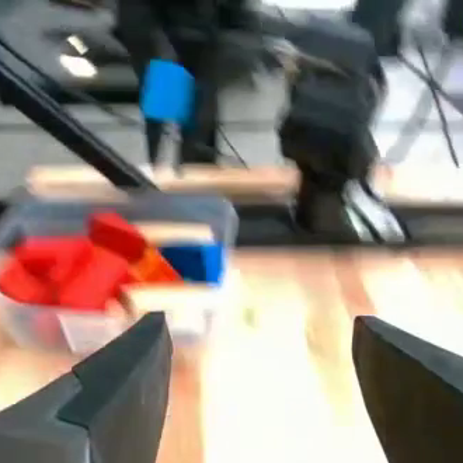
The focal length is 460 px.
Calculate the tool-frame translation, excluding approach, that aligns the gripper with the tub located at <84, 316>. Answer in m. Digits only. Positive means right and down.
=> (-0.117, 0.109)
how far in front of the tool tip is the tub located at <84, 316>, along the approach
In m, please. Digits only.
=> 0.211
